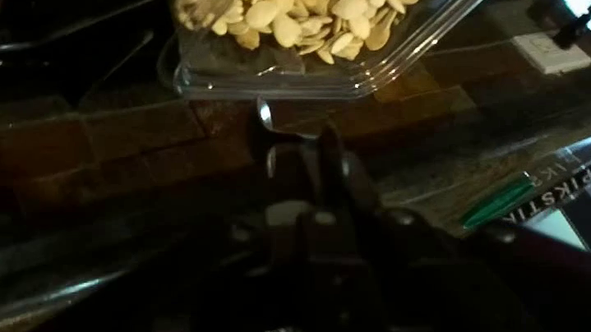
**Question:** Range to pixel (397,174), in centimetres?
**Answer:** Depth: 50.7 centimetres.

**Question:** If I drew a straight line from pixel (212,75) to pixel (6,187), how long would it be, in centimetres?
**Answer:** 19.6 centimetres

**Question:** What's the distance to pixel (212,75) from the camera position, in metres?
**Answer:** Maybe 0.285 metres.

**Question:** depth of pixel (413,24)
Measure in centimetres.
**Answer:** Its depth is about 36.2 centimetres.

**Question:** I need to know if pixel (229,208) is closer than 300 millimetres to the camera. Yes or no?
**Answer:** no

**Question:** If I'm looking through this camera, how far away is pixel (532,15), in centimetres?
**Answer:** 84.9 centimetres, roughly.

